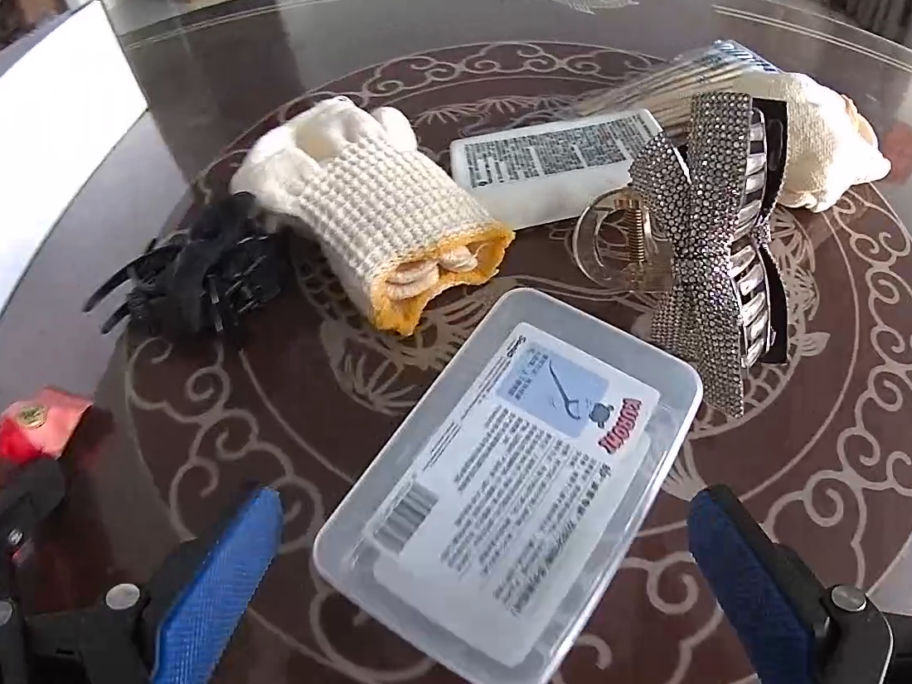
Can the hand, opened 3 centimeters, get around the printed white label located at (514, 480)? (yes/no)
No.
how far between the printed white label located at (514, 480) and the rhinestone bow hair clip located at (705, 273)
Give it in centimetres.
Roughly 7.3 centimeters.
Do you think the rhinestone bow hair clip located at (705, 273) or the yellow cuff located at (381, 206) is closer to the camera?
The rhinestone bow hair clip.
